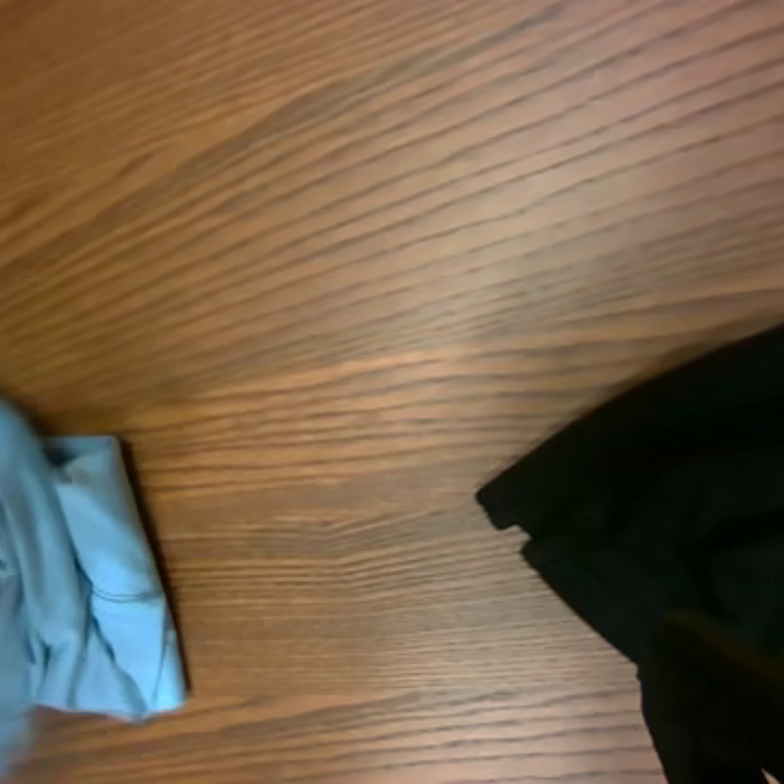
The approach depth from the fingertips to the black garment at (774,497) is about 149 millimeters.
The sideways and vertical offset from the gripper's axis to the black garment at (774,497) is 171 millimeters right and 73 millimeters down.
